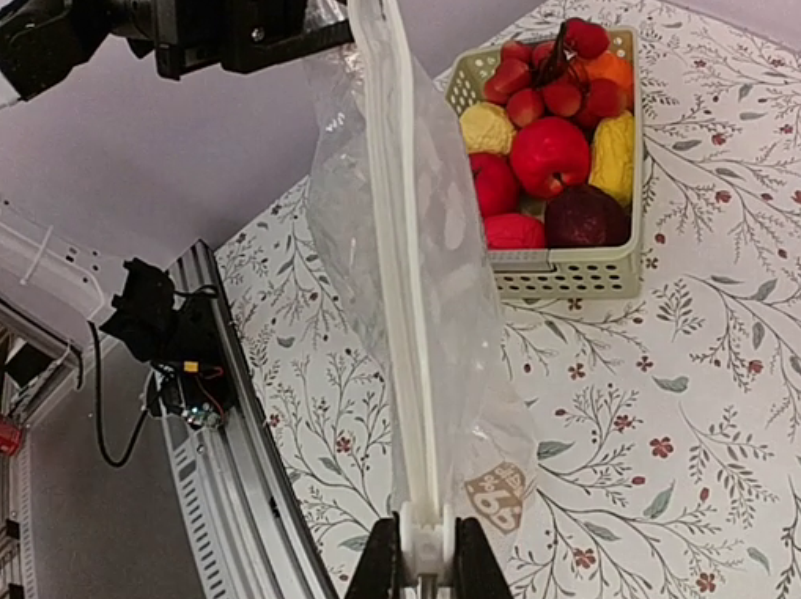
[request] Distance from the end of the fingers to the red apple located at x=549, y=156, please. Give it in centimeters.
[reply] 41.6 cm
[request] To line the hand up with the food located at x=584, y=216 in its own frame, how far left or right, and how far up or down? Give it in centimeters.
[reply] 12.7 cm to the right, 5.0 cm down
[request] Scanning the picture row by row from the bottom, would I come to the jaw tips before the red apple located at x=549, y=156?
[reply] yes
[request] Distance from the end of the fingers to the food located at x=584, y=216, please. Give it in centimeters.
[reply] 34.6 cm
